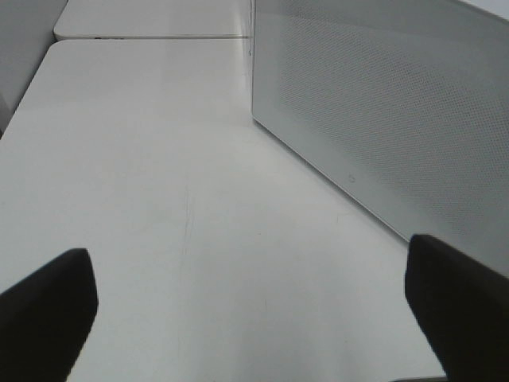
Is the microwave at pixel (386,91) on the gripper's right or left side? right
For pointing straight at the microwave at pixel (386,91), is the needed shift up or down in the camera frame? up
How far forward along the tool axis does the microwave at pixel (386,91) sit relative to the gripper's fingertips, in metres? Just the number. 0.254
